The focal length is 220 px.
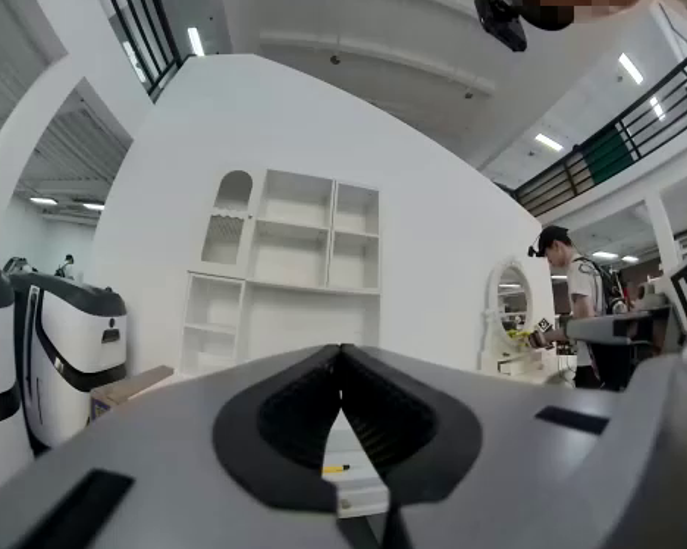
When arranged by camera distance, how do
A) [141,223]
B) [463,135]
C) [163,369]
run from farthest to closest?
[463,135] > [141,223] > [163,369]

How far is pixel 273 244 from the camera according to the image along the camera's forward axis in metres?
1.304

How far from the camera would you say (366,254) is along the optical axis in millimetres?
1394

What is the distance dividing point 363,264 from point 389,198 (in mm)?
538

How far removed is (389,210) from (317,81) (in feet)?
4.920

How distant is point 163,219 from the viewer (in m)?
1.222

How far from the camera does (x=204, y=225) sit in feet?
3.206

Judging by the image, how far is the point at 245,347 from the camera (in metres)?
1.181

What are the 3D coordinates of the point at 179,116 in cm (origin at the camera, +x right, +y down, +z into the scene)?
(-143.4, -132.7, 133.3)

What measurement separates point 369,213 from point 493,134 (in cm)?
567.5

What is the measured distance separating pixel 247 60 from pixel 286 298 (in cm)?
245.2

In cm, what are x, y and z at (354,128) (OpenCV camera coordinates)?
(10.2, -120.2, 158.2)

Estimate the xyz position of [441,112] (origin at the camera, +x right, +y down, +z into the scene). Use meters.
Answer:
(2.409, -3.789, 4.193)

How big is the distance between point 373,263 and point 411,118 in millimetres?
5132

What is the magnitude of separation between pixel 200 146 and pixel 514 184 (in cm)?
799.0

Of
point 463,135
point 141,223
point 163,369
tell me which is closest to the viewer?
point 163,369

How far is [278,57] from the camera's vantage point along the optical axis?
3193mm

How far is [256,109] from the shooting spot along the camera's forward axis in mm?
1459

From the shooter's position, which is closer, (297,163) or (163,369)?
(163,369)

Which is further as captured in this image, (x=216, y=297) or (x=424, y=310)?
(x=424, y=310)

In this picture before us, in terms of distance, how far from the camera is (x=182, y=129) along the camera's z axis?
1.323m

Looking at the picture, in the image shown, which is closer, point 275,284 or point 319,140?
point 275,284

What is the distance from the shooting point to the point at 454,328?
146.5 cm
